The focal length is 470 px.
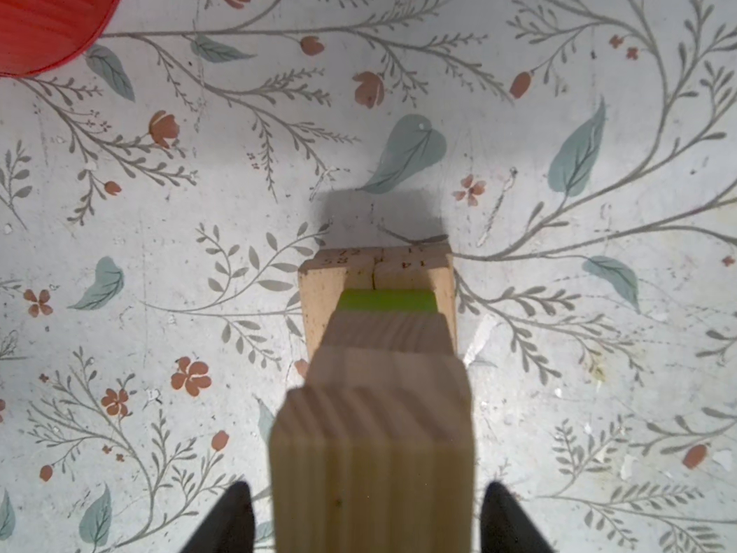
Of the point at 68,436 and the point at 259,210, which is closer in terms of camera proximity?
the point at 259,210

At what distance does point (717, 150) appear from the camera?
0.16 metres

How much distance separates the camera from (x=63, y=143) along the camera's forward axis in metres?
0.18

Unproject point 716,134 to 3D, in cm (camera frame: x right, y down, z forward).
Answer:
(12.0, -4.6, 15.9)

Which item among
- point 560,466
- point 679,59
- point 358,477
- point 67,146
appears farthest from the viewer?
point 560,466

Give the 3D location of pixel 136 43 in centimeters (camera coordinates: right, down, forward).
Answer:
(-8.4, -7.9, 16.4)

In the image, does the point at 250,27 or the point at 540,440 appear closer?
the point at 250,27

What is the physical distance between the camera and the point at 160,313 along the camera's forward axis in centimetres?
19.2

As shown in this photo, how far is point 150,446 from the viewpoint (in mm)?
210

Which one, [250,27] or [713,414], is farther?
[713,414]

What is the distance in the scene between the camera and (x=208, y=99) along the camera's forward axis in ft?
0.55

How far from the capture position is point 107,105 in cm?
17.1

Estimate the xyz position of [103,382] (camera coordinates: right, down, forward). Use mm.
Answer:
(-112, 41, 203)

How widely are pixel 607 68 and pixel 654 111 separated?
0.070 feet

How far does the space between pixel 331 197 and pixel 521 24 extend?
8.6 centimetres

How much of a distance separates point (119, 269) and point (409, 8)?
0.14 m

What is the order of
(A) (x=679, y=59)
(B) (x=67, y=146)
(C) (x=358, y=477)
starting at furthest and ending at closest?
(B) (x=67, y=146) → (A) (x=679, y=59) → (C) (x=358, y=477)

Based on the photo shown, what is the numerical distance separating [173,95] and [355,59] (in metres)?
0.07

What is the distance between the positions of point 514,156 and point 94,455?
0.21 m

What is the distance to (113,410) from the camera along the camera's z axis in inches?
8.11

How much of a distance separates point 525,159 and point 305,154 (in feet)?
0.26

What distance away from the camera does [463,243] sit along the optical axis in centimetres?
17.6

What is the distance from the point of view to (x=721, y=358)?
18.1cm
